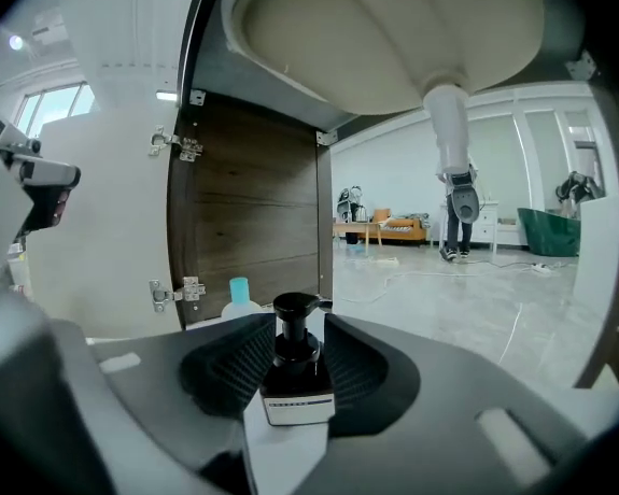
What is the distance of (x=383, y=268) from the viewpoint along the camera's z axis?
5.171 ft

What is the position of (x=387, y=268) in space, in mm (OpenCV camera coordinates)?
(788, 219, 1575)

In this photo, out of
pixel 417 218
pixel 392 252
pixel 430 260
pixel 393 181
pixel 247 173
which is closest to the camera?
pixel 247 173

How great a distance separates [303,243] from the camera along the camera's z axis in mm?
483

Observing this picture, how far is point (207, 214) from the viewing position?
29.8cm

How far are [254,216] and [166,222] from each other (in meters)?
0.194

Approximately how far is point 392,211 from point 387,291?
3.256 metres

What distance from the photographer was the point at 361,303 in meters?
0.882

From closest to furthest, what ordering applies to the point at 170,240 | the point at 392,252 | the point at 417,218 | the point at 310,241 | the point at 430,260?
the point at 170,240, the point at 310,241, the point at 430,260, the point at 392,252, the point at 417,218

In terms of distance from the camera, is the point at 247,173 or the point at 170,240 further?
the point at 247,173

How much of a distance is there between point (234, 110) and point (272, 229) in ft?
1.063

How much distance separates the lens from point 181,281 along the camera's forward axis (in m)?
0.269

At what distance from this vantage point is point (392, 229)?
10.007 feet

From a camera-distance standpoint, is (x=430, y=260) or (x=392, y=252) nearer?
(x=430, y=260)

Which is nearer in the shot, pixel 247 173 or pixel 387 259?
pixel 247 173

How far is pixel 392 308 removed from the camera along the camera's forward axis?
2.627ft

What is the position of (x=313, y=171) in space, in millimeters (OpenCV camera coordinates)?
(15, -243, 487)

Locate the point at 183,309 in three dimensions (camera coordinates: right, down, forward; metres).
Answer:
(-0.257, 0.132, 0.273)

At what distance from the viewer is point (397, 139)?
322.7 centimetres

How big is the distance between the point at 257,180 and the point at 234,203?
87 millimetres

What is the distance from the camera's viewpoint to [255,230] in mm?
380

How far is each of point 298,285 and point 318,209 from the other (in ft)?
0.808

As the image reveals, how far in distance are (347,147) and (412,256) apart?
3.868m
